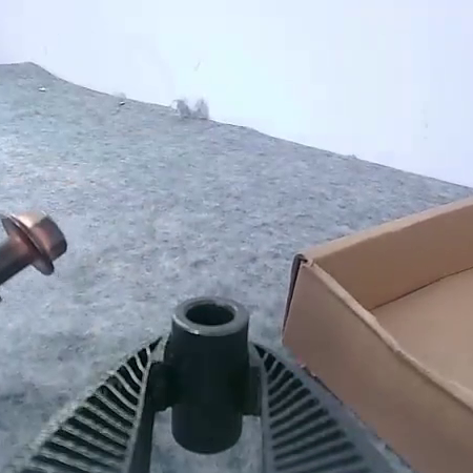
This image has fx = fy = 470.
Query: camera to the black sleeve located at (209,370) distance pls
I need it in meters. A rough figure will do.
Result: Its depth is about 0.10 meters.
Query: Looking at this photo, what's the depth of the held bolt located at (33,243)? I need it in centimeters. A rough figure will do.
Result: 12 centimeters.
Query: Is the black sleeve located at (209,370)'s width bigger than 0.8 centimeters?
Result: yes
